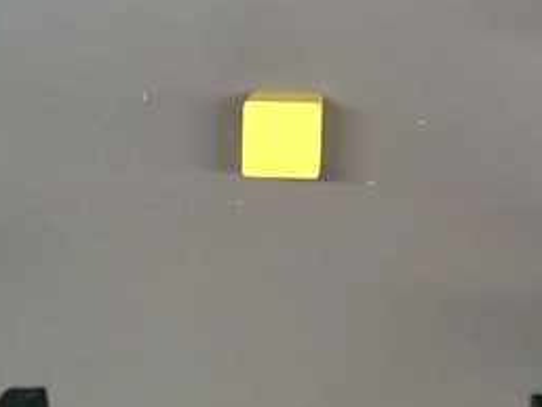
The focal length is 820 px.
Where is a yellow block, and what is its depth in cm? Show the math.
Pixel: (283, 123)
Endpoints: (283, 93), (283, 178)
Apparent span = 178 - 93 = 85 px
Real span ~ 5.4 cm
Depth = focal length * real span / apparent span = 820 * 5.4 / 85 = 52.1 cm
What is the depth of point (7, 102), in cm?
56.4
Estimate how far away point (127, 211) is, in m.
0.58
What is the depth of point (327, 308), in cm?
59.0
